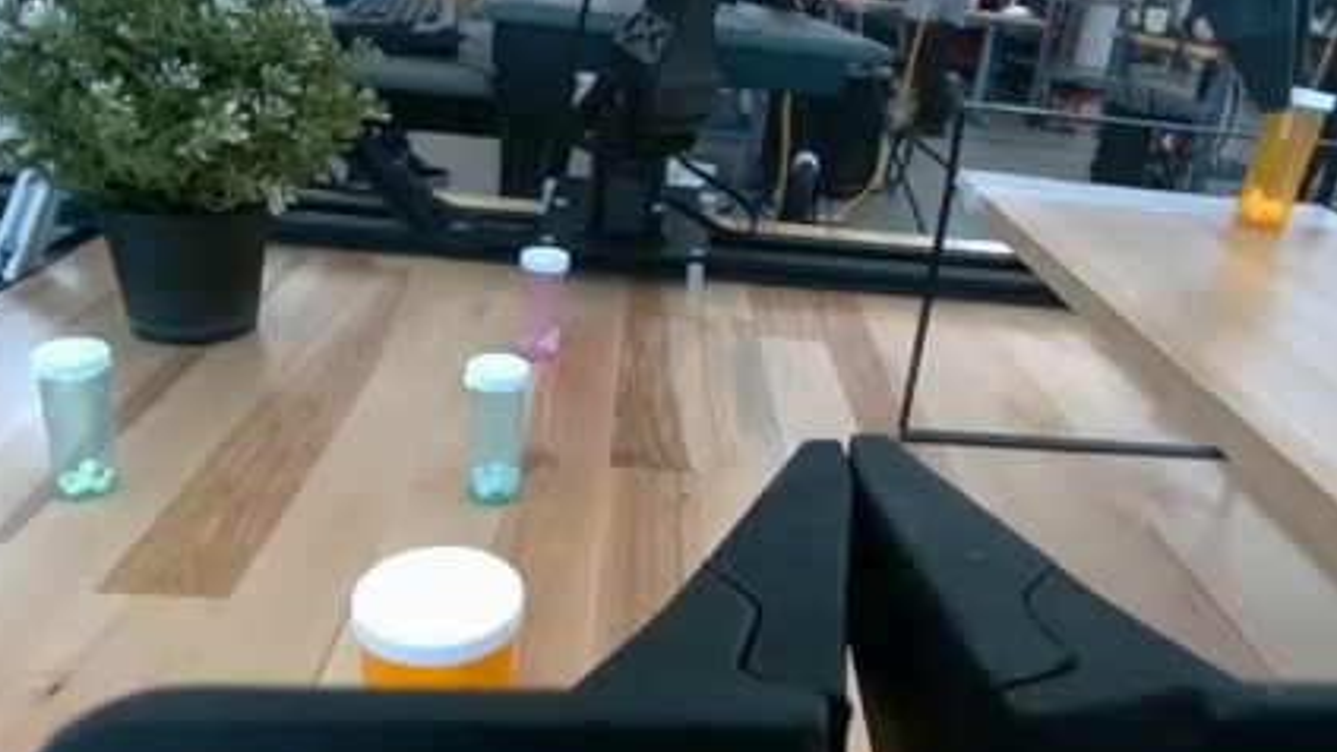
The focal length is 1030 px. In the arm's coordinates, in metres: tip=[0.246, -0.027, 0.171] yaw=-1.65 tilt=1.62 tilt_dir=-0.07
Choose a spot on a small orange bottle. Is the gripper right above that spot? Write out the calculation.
Small orange bottle: pixel (437, 601)
Going straight down, the gripper lands: below the picture
Gap right in the picture ≈ -0.082 m
Gap up in the picture ≈ 0.138 m
Picture right, in the arm's axes = (cos(yaw), sin(yaw)) = (cos(-1.65), sin(-1.65)) = (-0.079, -0.997)
Picture up, in the arm's axes = (-sin(yaw), cos(yaw)) = (0.997, -0.079)
Move = gap right × picture right + gap up × picture up = -0.082 × (-0.079, -0.997) + 0.138 × (0.997, -0.079) = (0.144, 0.071) m
Goal = tip + move = (0.246, -0.027) + (0.144, 0.071) = (0.390, 0.044) m
Distance to move = √(0.144² + 0.071²) = 0.161 m
Lined up (within 0.02 m)? 0.161 ≥ 0.02, so no
